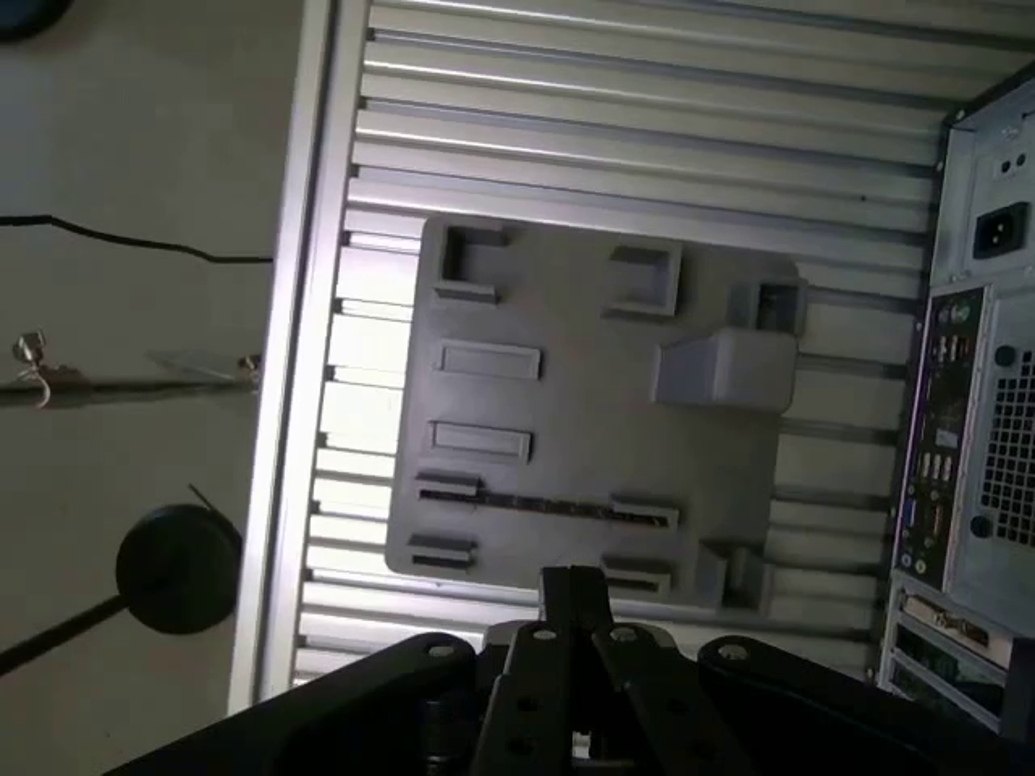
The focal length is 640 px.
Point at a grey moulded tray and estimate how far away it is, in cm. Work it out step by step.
Location: (602, 375)
Edges: (407, 391), (776, 435)
Span in the image = sqrt((776 - 407)**2 + (435 - 391)**2) = 372 px
Physical span ~ 21.4 cm
Depth = focal length * physical span / span in the image = 640 * 21.4 / 372 = 36.8 cm
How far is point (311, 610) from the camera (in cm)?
37.4
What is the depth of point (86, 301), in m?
1.174
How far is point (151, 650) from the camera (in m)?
1.194
